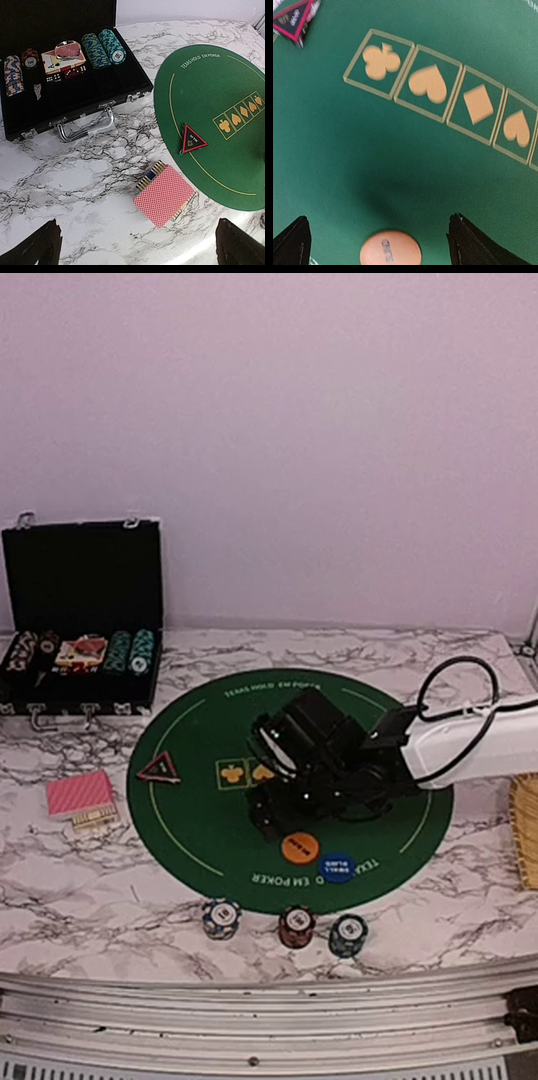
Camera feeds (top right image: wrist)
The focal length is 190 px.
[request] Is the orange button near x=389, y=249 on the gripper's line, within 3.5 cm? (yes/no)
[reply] No
